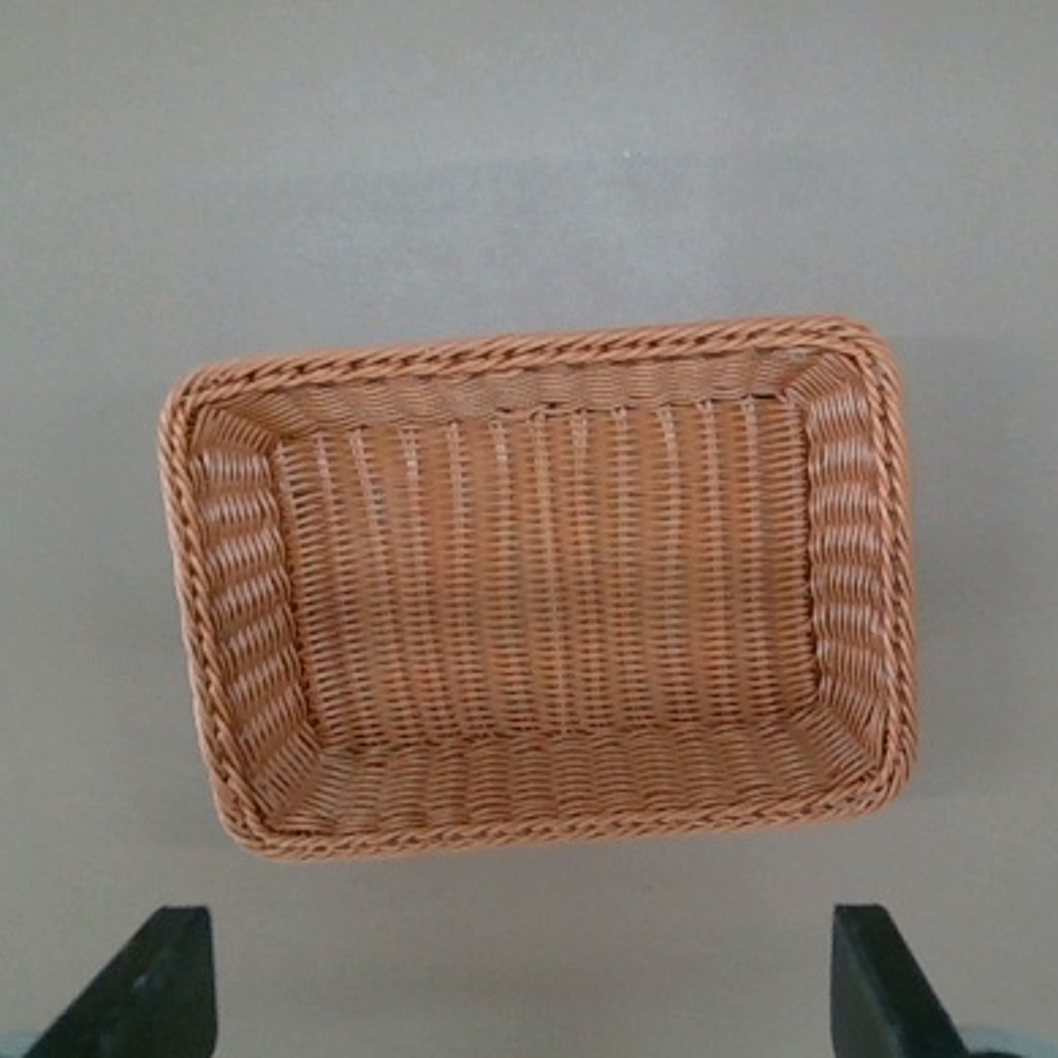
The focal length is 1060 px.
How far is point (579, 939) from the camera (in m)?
0.584
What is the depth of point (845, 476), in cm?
51.5
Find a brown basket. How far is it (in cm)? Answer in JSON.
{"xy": [519, 587], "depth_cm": 55.0}
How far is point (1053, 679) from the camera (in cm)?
56.6
